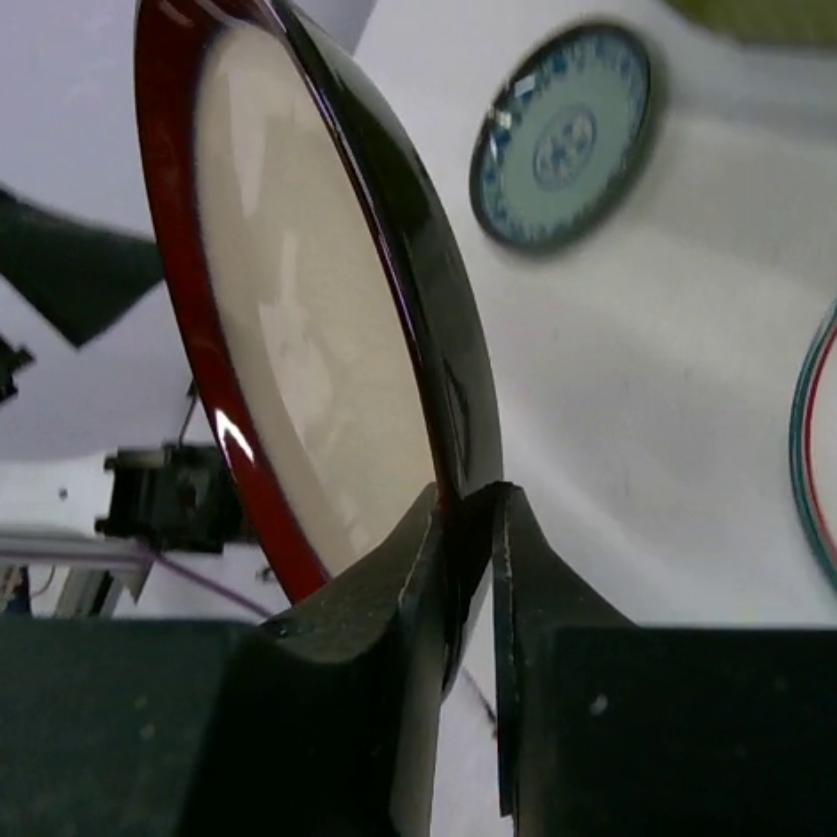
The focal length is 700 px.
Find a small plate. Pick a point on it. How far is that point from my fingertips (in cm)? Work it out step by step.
Where the fingertips would meet: pixel (475, 498), depth ≈ 14.9 cm
Small plate: pixel (562, 143), depth ≈ 44.8 cm
Ahead = object depth − fingertip depth = 44.8 − 14.9 = 29.9 cm
Right of the fingertips ≈ 4.3 cm
Down from the fingertips ≈ -19.6 cm
Straight-line distance = √(ahead² + right² + down²) = √(29.9² + 4.3² + (-19.6)²) = 36.0 cm
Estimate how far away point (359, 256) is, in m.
0.178
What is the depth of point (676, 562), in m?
0.337
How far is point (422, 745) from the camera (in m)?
0.099
